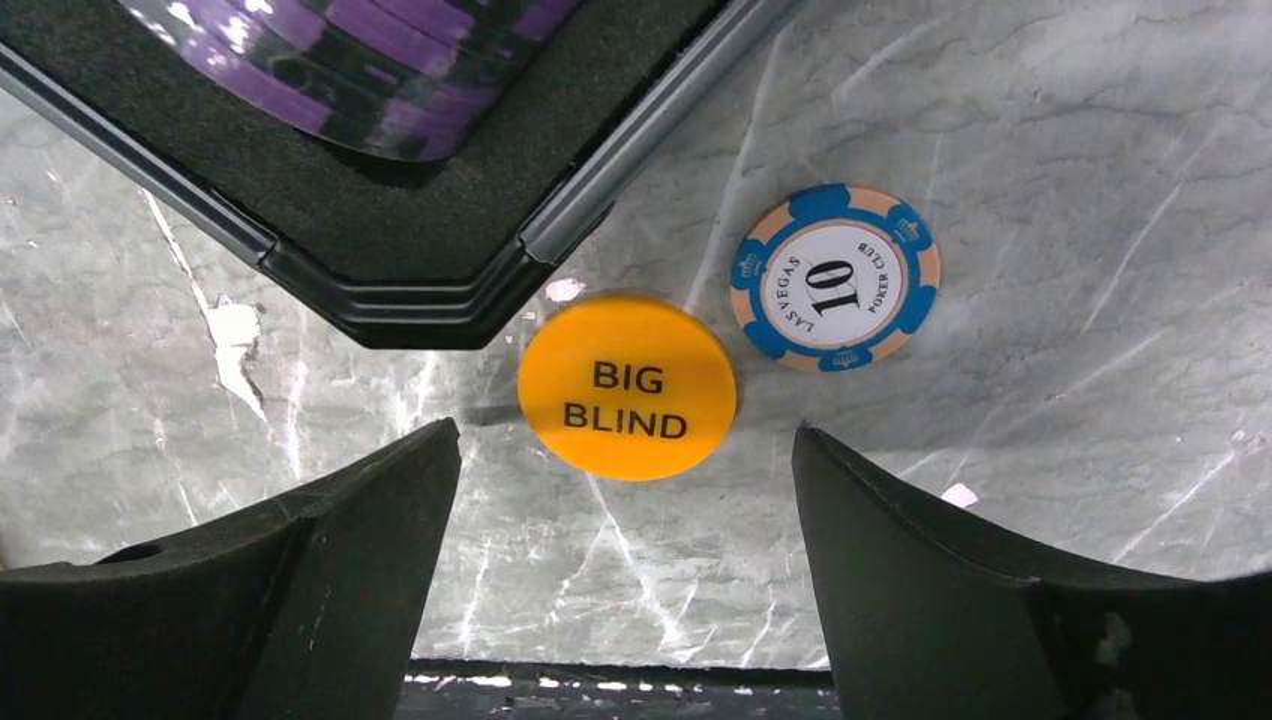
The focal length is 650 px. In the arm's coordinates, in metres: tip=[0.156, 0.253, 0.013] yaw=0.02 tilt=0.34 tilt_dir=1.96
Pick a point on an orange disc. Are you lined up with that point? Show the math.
Orange disc: pixel (627, 386)
Where the gripper would land: (624, 432)
Gap right in the picture ~ 0.001 m
Gap up in the picture ~ 0.013 m
Picture right, in the arm's axes = (cos(yaw), sin(yaw)) = (cos(0.02), sin(0.02)) = (1.000, 0.020)
Picture up, in the arm's axes = (-sin(yaw), cos(yaw)) = (-0.020, 1.000)
Move = gap right * picture right + gap up * picture up = 0.001 * (1.000, 0.020) + 0.013 * (-0.020, 1.000) = (0.001, 0.013) m
Target = tip + move = (0.156, 0.253) + (0.001, 0.013) = (0.157, 0.266) m
Distance to move = sqrt(0.001**2 + 0.013**2) = 0.013 m
Lined up (within 0.02 m)? 0.013 < 0.02, so yes
